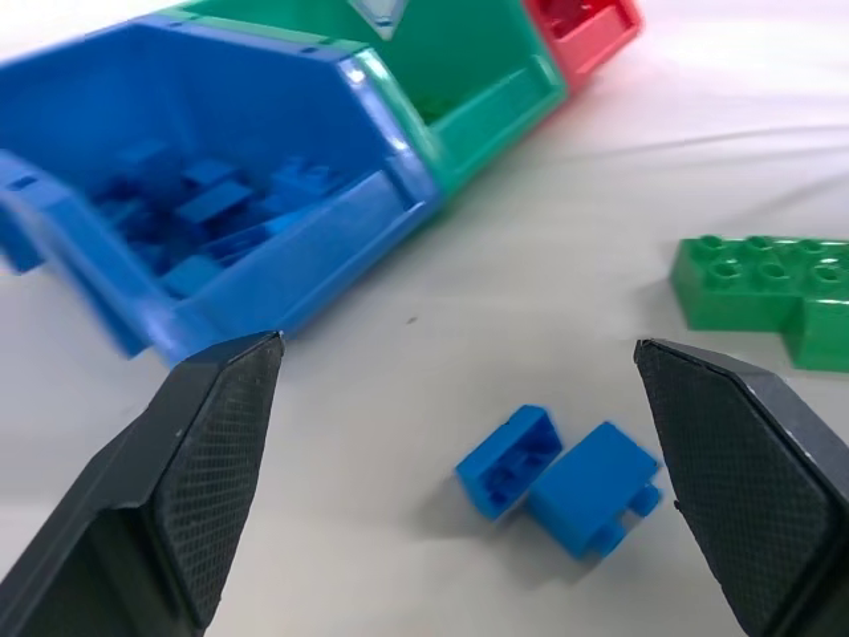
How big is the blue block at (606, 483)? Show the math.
Physical size ≈ 3.3 cm
Opposite edges: (554, 537), (641, 449)
Apparent size = √((641 − 554)² + (537 − 449)²) = 124 px
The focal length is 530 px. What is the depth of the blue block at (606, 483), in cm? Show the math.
Depth = focal length × physical size ÷ apparent size = 530 × 3.3 ÷ 124 = 14.1 cm
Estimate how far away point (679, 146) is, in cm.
28.5
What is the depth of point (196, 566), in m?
0.065
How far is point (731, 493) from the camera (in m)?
0.073
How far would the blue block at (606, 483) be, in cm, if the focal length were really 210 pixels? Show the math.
Depth = focal length × physical size ÷ apparent size = 210 × 3.3 ÷ 124 = 5.6 cm
